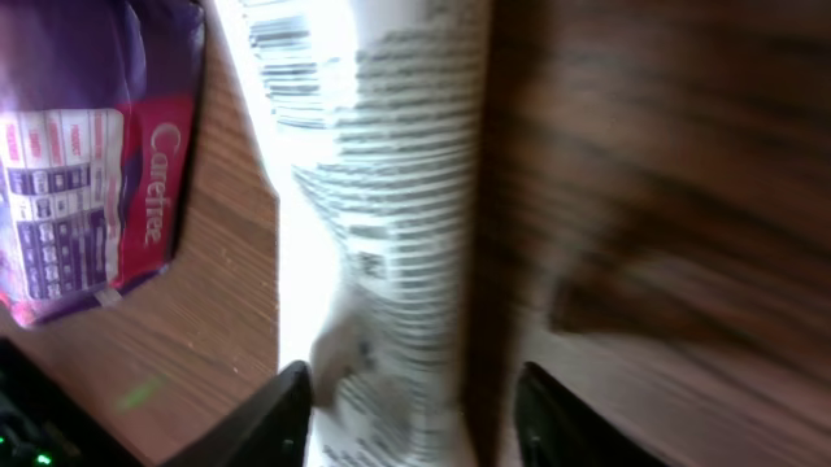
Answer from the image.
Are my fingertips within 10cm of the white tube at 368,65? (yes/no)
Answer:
Yes.
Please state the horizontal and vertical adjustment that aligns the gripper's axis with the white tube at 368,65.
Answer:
0.8cm left, 6.7cm up.
